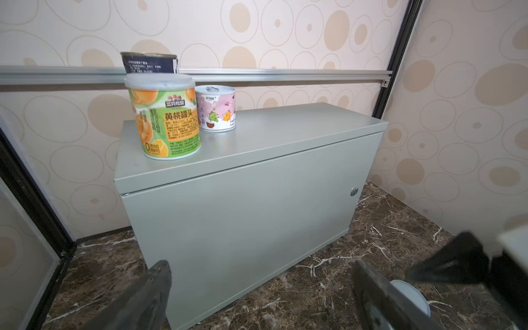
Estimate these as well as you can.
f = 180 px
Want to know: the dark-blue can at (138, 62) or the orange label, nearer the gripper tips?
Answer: The orange label.
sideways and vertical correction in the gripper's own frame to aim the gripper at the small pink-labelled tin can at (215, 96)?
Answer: Left: 7.1 centimetres and up: 4.6 centimetres.
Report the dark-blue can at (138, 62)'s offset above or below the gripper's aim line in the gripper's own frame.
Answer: Up: 9.2 centimetres.
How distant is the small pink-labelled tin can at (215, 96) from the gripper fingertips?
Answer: 26.6 centimetres.
